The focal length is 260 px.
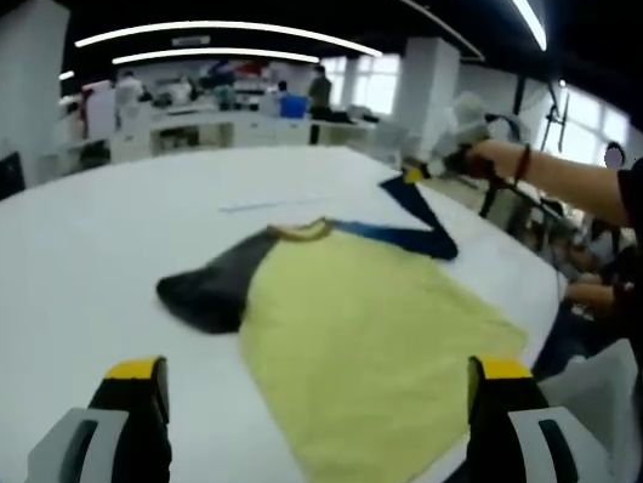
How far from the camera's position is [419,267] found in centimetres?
42.3

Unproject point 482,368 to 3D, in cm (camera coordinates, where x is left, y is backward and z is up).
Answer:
(-6.6, -8.1, -5.1)

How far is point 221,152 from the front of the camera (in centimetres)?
96.3

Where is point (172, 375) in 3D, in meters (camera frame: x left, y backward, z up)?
(0.150, -0.203, -0.135)

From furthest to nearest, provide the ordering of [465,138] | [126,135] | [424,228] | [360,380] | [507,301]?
[126,135] > [424,228] > [507,301] > [465,138] > [360,380]

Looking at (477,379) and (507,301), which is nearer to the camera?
(477,379)

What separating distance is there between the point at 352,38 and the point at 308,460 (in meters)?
6.425

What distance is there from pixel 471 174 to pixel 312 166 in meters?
0.622

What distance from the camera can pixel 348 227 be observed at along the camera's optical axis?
20.27 inches

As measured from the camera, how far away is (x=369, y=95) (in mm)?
5006

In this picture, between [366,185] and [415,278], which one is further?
[366,185]

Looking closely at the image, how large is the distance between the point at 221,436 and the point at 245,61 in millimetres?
6764

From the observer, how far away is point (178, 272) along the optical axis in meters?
0.337

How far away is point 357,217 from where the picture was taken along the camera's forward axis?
1.872 feet

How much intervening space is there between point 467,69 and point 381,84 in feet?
6.320

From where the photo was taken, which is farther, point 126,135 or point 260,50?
point 260,50

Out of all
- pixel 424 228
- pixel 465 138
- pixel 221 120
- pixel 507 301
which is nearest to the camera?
pixel 465 138

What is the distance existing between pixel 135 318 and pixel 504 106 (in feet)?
17.412

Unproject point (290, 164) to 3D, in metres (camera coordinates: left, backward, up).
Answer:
(0.109, -0.889, 0.275)

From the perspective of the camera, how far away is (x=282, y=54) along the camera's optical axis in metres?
5.072

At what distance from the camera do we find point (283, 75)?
5352 mm

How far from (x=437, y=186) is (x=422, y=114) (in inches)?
50.24

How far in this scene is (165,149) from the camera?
12.322 feet
